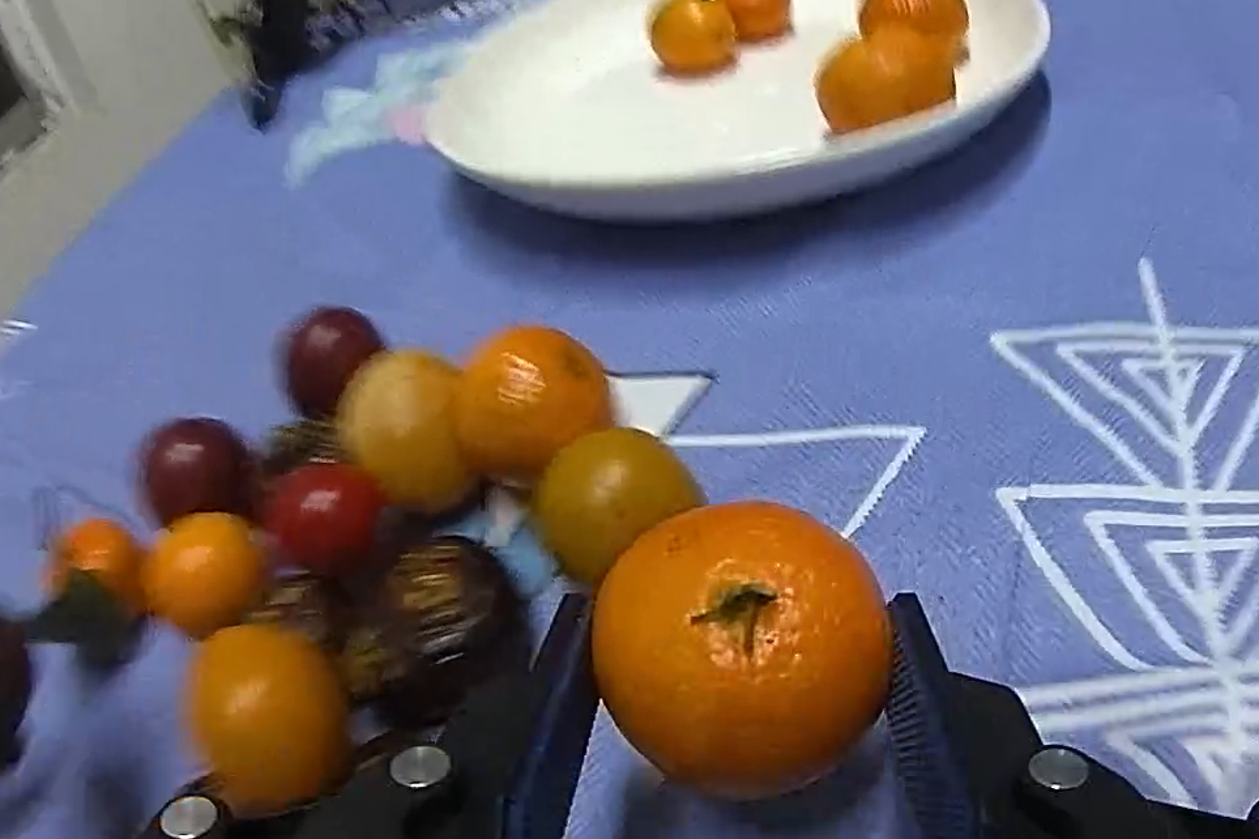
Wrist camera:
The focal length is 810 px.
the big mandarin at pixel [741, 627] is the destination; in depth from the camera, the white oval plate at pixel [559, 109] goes closer
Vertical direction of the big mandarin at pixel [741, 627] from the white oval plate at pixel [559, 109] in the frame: down
